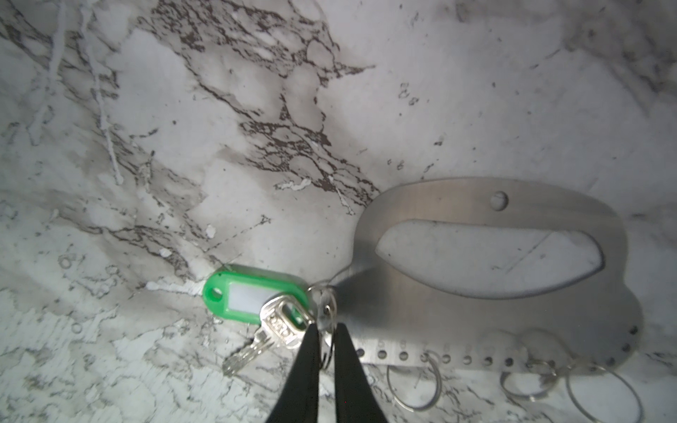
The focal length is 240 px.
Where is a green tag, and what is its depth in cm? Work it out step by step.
Pixel: (236, 294)
Edge pixels: (251, 323), (259, 276)
Apparent size = sqrt((259 - 251)**2 + (323 - 276)**2) = 48 px
Actual size ~ 2.2 cm
Depth = focal length * actual size / apparent size = 240 * 2.2 / 48 = 11.0 cm
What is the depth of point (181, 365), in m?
0.117
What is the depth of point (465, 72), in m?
0.099
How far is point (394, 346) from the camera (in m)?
0.113
